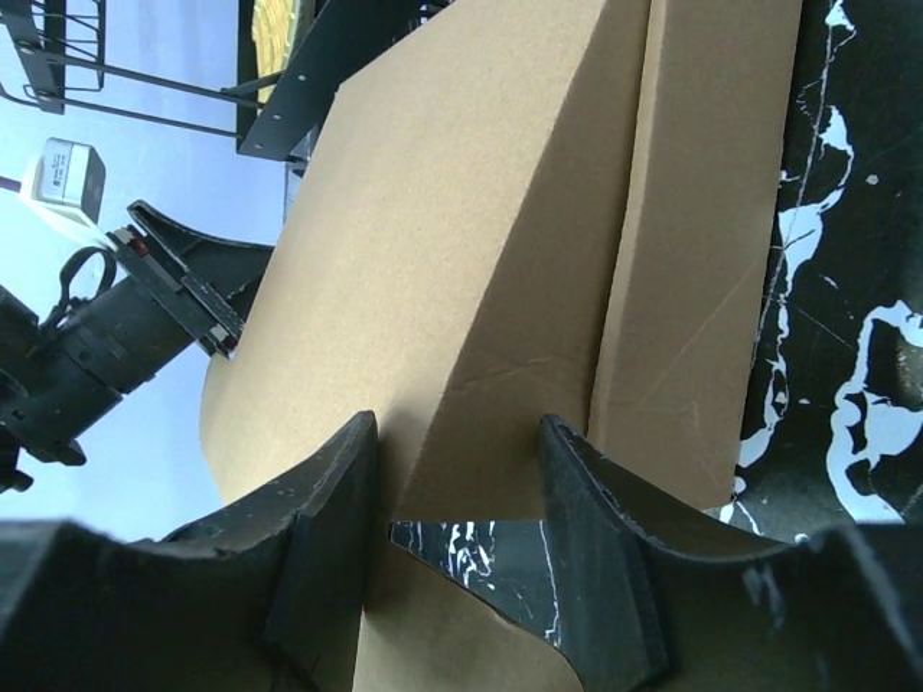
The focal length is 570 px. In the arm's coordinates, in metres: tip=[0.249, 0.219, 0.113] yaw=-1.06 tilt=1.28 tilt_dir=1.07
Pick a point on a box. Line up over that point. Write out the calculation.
Box: at (437, 287)
Going straight down, the gripper lands at: (460, 425)
Offset right in the image ≈ -0.007 m
Offset up in the image ≈ 0.037 m
Image right, in the arm's axes = (cos(yaw), sin(yaw)) = (cos(-1.06), sin(-1.06)) = (0.489, -0.872)
Image up, in the arm's axes = (-sin(yaw), cos(yaw)) = (0.872, 0.489)
Move = offset right × image right + offset up × image up = -0.007 × (0.489, -0.872) + 0.037 × (0.872, 0.489) = (0.029, 0.024) m
New position = tip + move = (0.249, 0.219) + (0.029, 0.024) = (0.278, 0.243) m
Length of the move = √(0.029² + 0.024²) = 0.038 m
Lined up to begin with (within 0.02 m)? 0.038 ≥ 0.02, so no
